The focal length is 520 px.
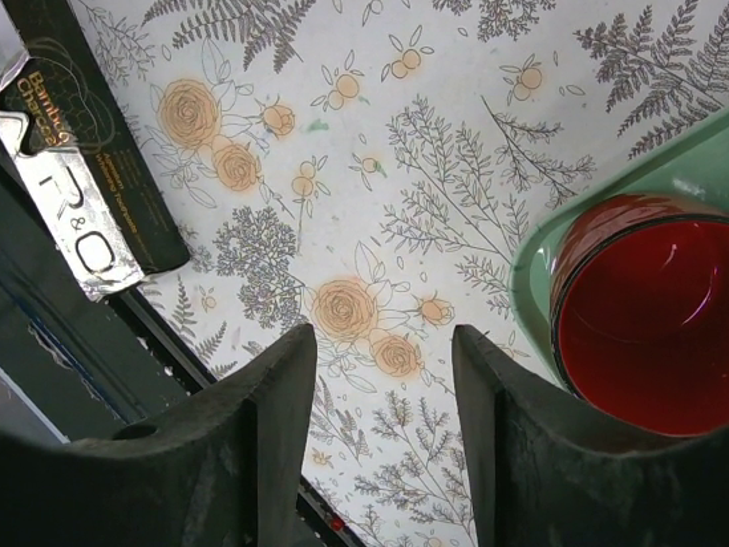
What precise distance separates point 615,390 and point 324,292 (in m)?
0.170

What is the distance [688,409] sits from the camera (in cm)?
19.8

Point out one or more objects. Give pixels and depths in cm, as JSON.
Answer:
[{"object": "green tray", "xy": [541, 264], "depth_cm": 27.2}, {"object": "upright red mug", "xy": [680, 312], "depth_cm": 25.0}]

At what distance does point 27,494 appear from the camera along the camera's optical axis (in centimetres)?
3.9

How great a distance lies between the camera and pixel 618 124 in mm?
247

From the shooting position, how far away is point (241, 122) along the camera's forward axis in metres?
0.300

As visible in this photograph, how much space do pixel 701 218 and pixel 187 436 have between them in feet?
0.564

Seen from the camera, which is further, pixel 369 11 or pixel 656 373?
pixel 369 11

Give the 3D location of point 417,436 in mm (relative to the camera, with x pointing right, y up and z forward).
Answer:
(34, -103, 328)

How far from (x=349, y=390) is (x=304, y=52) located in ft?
0.662

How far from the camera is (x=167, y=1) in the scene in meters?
0.292

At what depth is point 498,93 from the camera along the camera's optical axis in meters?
0.258

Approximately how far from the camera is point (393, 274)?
0.301 meters

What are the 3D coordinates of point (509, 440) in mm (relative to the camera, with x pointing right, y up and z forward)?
(23, -27, 82)

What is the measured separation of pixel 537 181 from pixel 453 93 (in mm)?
62

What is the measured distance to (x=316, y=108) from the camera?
0.938ft

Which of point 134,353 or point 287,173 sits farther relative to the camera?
point 134,353

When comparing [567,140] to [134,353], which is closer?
[567,140]
